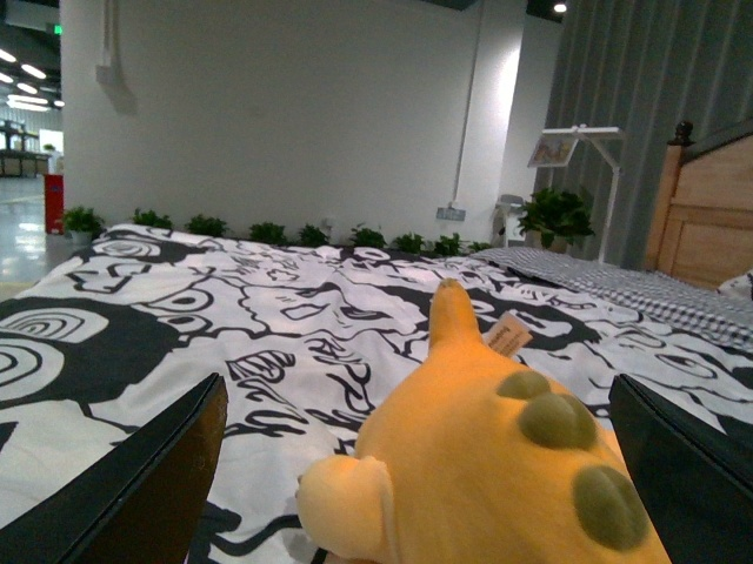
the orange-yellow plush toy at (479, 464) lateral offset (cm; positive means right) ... 3
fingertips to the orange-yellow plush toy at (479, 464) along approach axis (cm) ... 3
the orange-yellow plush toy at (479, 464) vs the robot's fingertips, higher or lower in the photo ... lower
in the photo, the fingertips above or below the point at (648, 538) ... above
